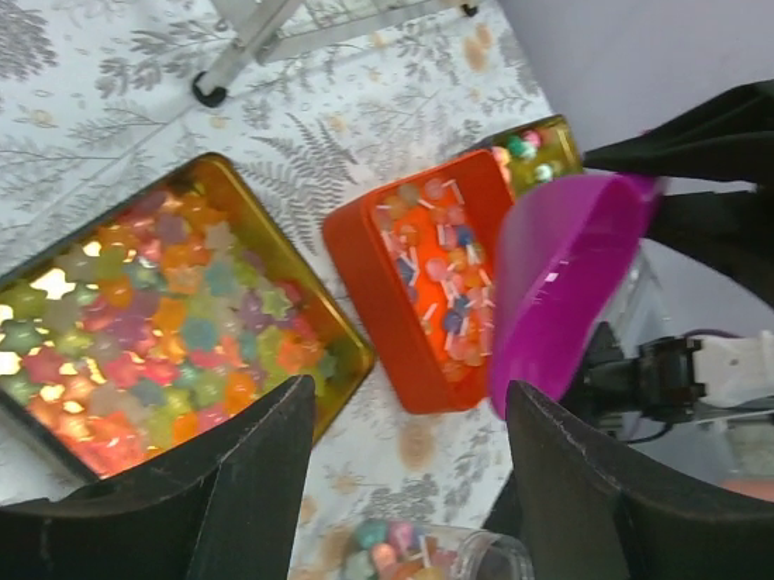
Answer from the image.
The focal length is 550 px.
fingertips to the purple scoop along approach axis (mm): 58
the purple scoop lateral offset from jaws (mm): right by 53
